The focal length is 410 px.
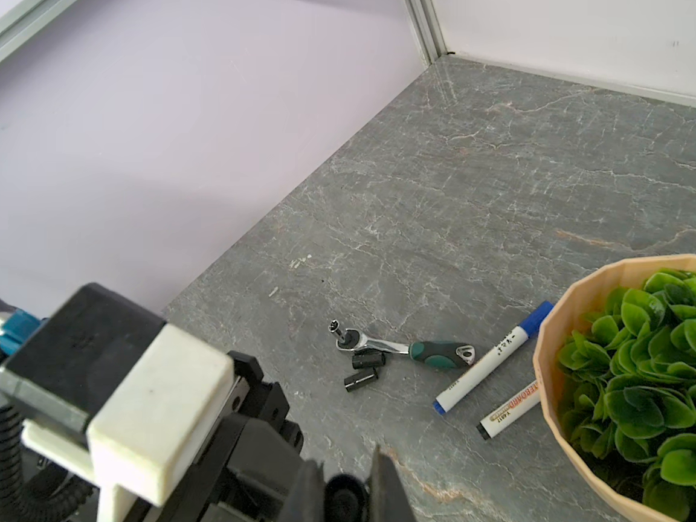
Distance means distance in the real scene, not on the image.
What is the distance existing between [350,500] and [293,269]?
511mm

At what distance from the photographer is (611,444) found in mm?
225

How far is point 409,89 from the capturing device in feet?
2.344

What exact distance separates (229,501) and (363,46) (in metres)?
0.692

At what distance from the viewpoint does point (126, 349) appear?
0.336 feet

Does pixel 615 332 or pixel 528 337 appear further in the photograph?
pixel 528 337

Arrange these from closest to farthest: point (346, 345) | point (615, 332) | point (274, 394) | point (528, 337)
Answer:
point (274, 394)
point (615, 332)
point (528, 337)
point (346, 345)

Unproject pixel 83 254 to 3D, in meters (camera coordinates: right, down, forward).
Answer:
(-0.410, -0.011, 0.626)

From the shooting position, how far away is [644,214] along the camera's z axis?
0.389 meters

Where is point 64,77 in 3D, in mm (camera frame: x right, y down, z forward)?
(-370, -225, 521)

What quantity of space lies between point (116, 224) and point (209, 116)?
0.703ft

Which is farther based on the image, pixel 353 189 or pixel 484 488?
pixel 353 189

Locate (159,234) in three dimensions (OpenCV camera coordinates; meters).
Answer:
(-0.310, -0.043, 0.665)

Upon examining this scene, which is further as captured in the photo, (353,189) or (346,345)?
(353,189)

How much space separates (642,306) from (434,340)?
8.04 inches

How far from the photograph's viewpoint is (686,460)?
0.645 ft

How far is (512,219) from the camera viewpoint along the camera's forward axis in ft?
1.502

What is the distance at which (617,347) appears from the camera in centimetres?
23.3

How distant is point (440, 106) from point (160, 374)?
63.3cm

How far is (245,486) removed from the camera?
15.8 cm

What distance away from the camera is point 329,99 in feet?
2.304

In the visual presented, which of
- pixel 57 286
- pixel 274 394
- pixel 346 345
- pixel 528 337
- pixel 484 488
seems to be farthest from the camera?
pixel 57 286

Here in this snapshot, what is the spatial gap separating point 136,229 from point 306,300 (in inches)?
12.49
